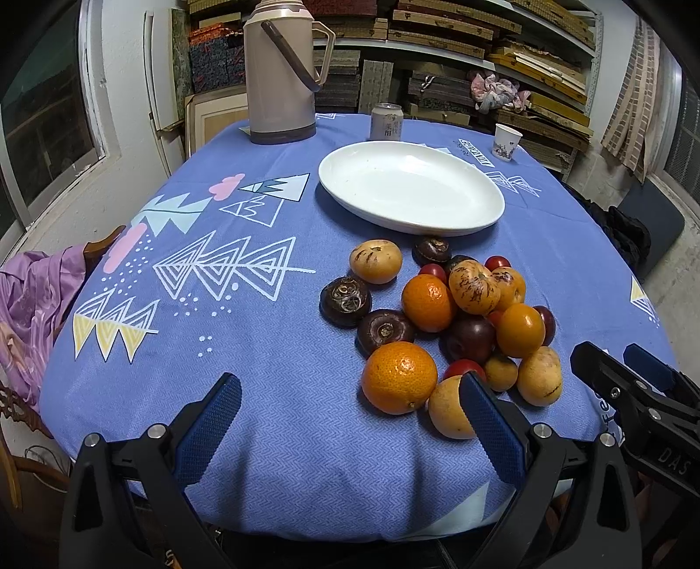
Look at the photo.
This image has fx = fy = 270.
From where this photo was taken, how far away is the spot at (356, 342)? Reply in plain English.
The depth of the spot at (356, 342) is 205 mm.
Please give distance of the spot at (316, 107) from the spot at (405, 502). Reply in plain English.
The spot at (316, 107) and the spot at (405, 502) are 1649 mm apart.
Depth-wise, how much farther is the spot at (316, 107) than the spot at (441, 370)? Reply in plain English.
The depth of the spot at (316, 107) minus the depth of the spot at (441, 370) comes out to 1041 mm.
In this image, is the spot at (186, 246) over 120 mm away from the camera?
yes
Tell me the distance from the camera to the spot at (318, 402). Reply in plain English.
The spot at (318, 402) has a depth from the camera of 173 mm.
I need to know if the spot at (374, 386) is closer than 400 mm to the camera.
yes
